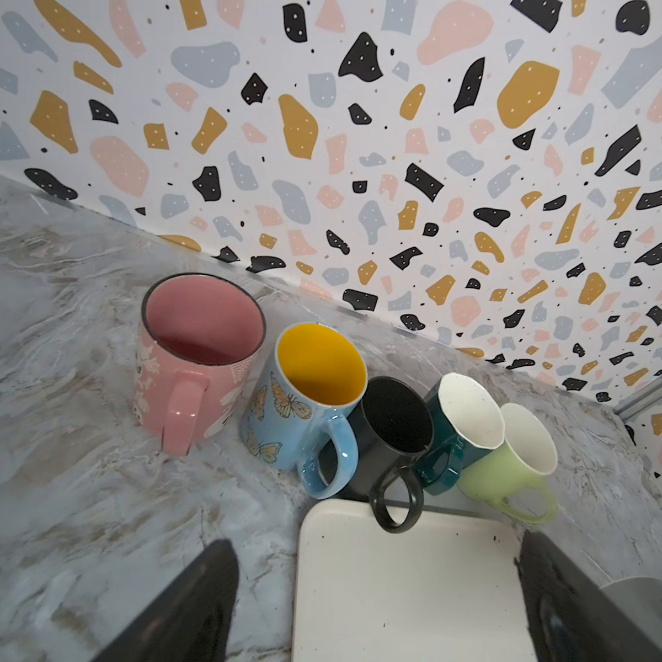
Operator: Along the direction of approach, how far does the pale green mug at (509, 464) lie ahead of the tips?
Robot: around 23.9 cm
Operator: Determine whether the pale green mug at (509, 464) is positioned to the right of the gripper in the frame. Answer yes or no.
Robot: yes
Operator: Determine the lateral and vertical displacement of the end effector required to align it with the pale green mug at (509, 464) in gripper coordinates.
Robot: 14.1 cm to the right; 19.3 cm down
